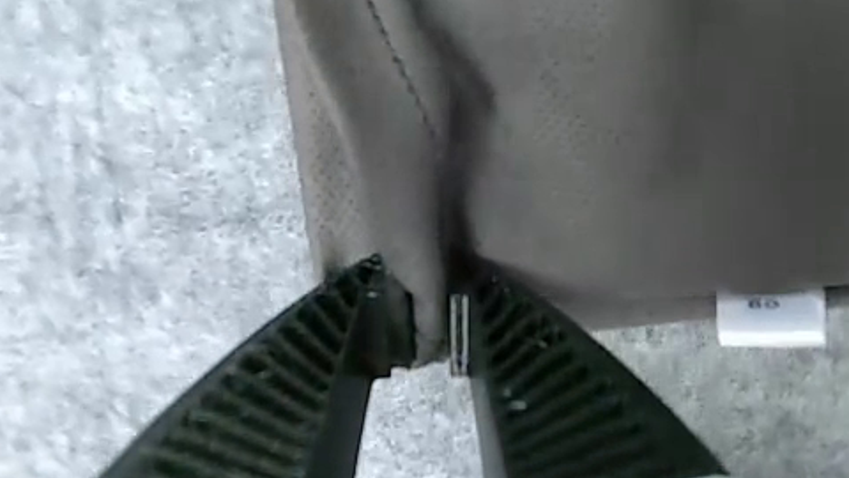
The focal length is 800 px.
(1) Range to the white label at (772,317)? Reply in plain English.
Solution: The white label at (772,317) sits 138 mm from the camera.
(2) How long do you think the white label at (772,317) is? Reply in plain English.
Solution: The estimate for the length of the white label at (772,317) is 18 mm.
